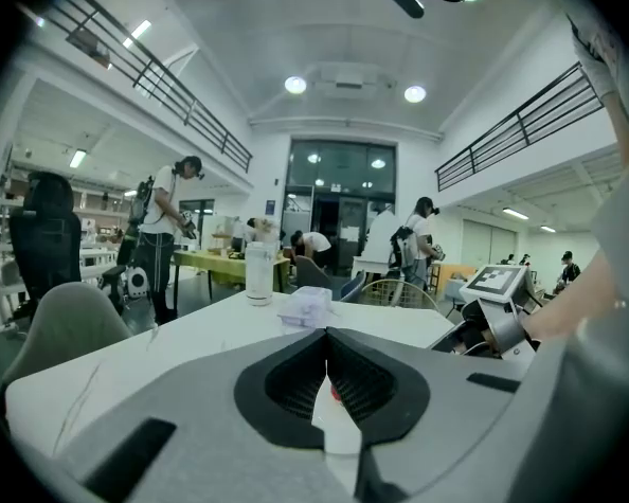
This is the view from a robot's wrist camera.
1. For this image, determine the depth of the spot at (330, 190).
514 cm
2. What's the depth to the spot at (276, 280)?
197 cm
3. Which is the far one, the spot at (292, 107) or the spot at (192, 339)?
The spot at (292, 107)
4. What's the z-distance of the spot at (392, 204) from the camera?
494 cm
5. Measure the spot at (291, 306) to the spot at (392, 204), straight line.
556 cm
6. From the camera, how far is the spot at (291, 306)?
37 cm
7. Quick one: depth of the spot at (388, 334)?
35 cm
